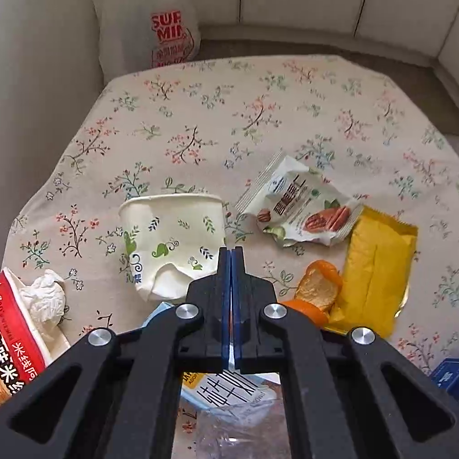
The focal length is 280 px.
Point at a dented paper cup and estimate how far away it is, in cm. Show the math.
Location: (174, 235)
Edges: (125, 251), (223, 242)
Apparent size = √((223 - 125)² + (251 - 242)²) = 98 px
Real size ≈ 7.7 cm
Distance = focal length × real size / apparent size = 280 × 7.7 / 98 = 22.0 cm
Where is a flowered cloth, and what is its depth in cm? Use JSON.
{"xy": [191, 126], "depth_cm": 31.4}
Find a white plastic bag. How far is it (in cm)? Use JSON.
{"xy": [146, 14], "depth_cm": 55.8}
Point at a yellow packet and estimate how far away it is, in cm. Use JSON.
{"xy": [375, 276], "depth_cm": 21.1}
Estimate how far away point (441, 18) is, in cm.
65.2
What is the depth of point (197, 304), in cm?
8.3
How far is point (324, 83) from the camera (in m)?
0.364
